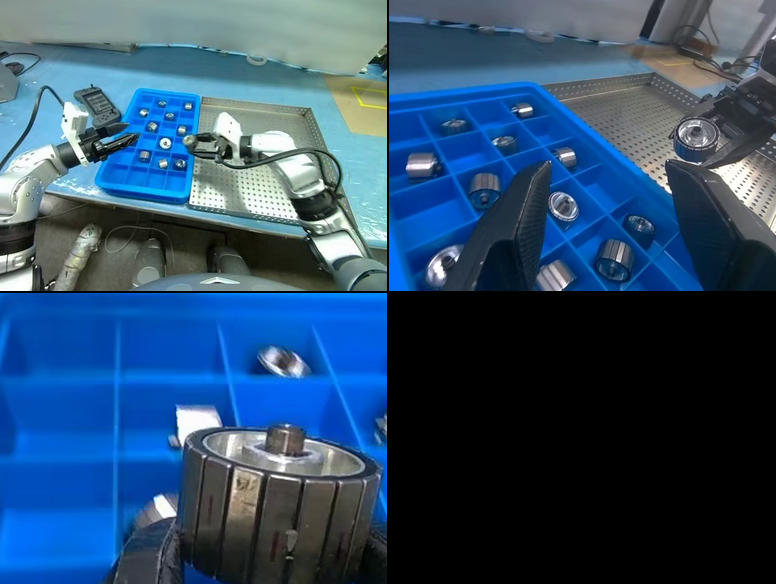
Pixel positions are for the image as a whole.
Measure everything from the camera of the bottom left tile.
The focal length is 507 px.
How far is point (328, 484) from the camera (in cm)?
8.0
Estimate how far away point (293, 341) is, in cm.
26.1
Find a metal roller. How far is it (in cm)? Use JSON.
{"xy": [279, 511], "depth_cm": 8.2}
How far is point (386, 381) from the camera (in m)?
0.239
